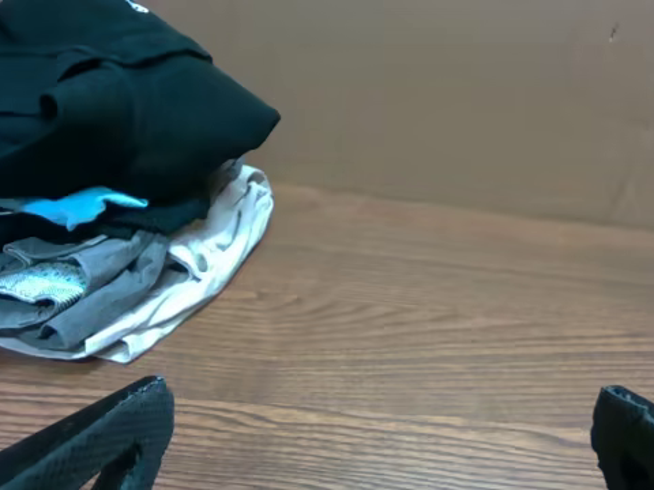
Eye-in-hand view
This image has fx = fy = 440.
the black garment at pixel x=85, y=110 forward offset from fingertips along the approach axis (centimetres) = 20.1
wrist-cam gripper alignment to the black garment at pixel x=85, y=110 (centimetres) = left by 18.1, then up by 2.9
